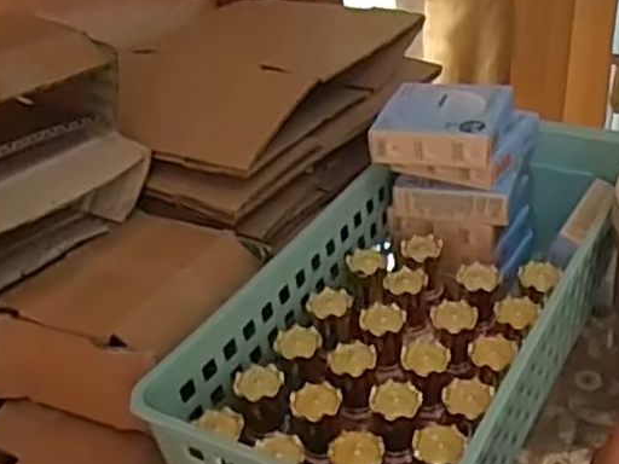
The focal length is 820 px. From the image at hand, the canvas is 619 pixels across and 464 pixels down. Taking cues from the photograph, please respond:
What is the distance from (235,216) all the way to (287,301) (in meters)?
0.051

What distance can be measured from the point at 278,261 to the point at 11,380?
133 mm

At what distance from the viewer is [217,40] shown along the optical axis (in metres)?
0.518

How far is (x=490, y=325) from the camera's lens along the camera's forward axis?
377 mm

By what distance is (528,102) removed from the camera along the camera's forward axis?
131.1 cm

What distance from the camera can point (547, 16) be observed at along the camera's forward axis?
123.7cm

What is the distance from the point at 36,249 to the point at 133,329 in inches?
3.35

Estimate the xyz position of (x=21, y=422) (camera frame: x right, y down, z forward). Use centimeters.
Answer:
(-13.2, 8.8, 37.7)

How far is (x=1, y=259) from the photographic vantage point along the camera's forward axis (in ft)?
1.282

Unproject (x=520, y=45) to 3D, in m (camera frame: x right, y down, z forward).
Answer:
(0.309, -0.271, 1.202)

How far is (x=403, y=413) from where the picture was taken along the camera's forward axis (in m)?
0.336

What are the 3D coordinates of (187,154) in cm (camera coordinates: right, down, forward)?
(-6.3, -4.0, 43.8)

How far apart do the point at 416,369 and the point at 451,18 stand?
792 mm

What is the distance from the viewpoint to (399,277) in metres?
0.415

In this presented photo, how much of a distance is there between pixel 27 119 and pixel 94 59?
3.19 inches

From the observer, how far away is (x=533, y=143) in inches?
18.48

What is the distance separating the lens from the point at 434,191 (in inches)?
17.63
